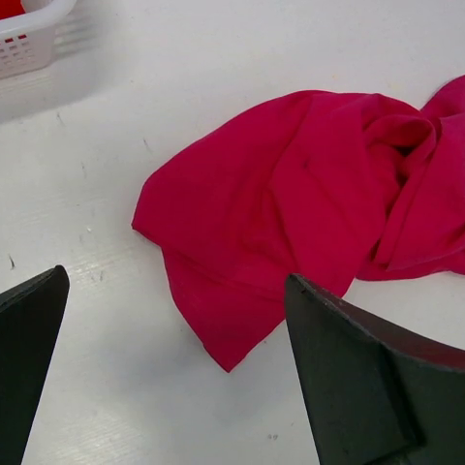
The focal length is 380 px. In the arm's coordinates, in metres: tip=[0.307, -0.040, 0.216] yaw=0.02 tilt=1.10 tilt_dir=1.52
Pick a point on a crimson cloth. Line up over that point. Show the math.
Crimson cloth: at (329, 188)
Where the gripper would land: (154, 301)
Offset right in the image ≈ 0.158 m
Offset up in the image ≈ 0.104 m
Image right, in the arm's axes = (cos(yaw), sin(yaw)) = (cos(0.02), sin(0.02)) = (1.000, 0.020)
Image up, in the arm's axes = (-sin(yaw), cos(yaw)) = (-0.020, 1.000)
Move = offset right * image right + offset up * image up = 0.158 * (1.000, 0.020) + 0.104 * (-0.020, 1.000) = (0.156, 0.107) m
Goal = tip + move = (0.307, -0.040) + (0.156, 0.107) = (0.463, 0.067) m
Distance to move = sqrt(0.156^2 + 0.107^2) = 0.189 m
Lined up already (within 0.02 m)? 0.189 >= 0.02, so no
